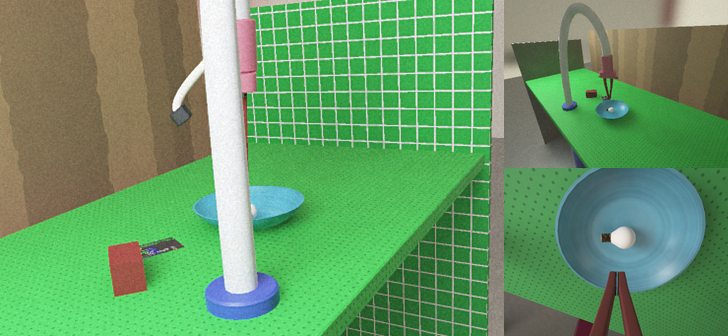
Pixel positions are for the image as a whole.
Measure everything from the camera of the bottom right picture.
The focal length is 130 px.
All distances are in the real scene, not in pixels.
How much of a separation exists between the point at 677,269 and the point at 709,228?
0.250 feet

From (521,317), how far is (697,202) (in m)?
2.50

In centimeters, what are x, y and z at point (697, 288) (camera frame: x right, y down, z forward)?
(16.6, 7.4, 26.1)

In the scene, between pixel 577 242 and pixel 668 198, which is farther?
pixel 577 242

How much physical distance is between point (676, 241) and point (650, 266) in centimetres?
5.7

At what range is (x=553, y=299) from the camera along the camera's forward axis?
0.29 metres

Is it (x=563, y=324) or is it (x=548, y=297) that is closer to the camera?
(x=548, y=297)

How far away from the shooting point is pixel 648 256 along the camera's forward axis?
21.4 centimetres

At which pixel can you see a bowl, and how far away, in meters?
(639,208), 0.173 meters

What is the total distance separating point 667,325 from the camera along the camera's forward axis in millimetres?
340

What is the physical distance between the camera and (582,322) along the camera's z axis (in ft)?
6.07

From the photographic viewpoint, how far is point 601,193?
0.511ft

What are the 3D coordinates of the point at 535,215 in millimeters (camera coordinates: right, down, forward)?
(-116, -53, 186)

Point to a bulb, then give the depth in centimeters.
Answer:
(620, 237), 16.6 centimeters

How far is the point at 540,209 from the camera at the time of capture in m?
0.18

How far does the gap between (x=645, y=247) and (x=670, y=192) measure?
0.09 metres

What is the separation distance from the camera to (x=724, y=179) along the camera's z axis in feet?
0.51

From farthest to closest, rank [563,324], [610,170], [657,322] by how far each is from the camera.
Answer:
[563,324]
[657,322]
[610,170]

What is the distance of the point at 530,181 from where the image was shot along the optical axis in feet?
0.53
